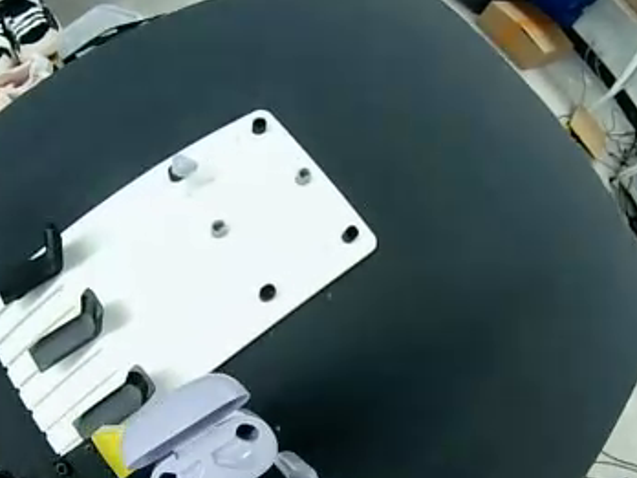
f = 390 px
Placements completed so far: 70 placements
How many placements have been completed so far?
70 placements
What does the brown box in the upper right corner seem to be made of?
Cardboard
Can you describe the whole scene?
A white board with rounded corners lies on a dark tabletop, with several holes and small pegs in it and dark angled pieces along its slotted end. An open, pale lavender case sits at the bottom beside a bit of yellow. Boxes and cables are visible on the floor at the upper right.
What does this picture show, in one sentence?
It shows a dark tabletop seen from above, holding a white board with holes and an open pale lavender case.
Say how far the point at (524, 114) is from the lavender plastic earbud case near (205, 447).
51.1 centimeters
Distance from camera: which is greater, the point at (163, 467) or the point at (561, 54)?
the point at (561, 54)
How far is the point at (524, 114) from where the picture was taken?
44.1 centimeters
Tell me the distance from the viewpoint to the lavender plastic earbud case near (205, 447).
10.8 centimeters
